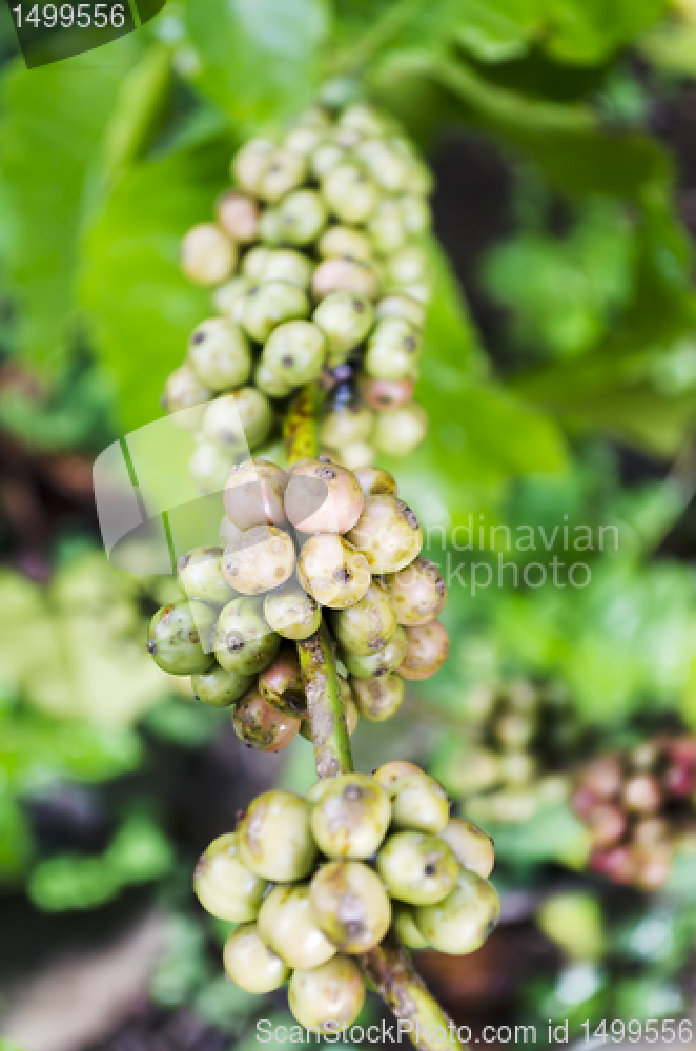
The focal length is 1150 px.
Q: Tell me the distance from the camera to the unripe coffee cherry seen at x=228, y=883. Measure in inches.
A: 6.1 inches
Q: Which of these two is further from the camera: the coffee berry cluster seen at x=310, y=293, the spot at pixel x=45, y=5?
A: The spot at pixel x=45, y=5
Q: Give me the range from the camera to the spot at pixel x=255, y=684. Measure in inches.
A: 6.6 inches
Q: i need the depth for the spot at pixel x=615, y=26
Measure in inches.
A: 12.0 inches
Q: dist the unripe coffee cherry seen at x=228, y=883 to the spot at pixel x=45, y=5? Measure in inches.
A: 8.1 inches
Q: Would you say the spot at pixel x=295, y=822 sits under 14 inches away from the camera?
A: Yes
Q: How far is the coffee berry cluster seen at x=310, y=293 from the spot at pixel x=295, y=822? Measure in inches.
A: 4.3 inches
